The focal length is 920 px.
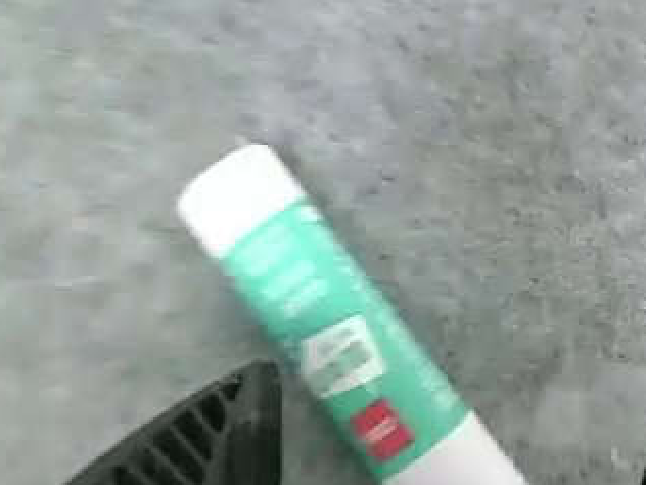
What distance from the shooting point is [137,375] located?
0.551 feet

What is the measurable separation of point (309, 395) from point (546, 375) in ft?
0.16

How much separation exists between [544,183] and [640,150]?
0.090 feet

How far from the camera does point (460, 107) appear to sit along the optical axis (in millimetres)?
205

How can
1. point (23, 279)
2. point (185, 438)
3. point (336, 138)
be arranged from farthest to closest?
point (336, 138), point (23, 279), point (185, 438)

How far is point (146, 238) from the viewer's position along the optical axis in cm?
17.7

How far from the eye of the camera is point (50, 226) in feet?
0.57

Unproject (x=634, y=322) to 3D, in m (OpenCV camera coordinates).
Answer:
(0.067, 0.017, 0.195)

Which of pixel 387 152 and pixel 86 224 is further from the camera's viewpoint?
pixel 387 152

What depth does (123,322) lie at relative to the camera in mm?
171

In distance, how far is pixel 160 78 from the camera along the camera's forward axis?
0.624 ft

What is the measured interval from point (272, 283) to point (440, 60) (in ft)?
0.25

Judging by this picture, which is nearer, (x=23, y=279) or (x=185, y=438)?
(x=185, y=438)

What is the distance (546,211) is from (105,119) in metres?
0.10

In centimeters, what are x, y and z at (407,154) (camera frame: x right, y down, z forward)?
(1.8, -1.9, 19.7)

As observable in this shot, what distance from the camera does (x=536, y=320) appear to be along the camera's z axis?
19.0 cm

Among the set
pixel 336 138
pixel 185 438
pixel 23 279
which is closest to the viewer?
pixel 185 438

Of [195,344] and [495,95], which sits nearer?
[195,344]

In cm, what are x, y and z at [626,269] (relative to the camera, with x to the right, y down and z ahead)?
(6.6, 0.6, 20.0)

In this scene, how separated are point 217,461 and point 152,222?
0.07 m

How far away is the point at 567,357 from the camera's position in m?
0.19

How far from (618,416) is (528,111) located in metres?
0.07

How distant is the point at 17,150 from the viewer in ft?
0.58
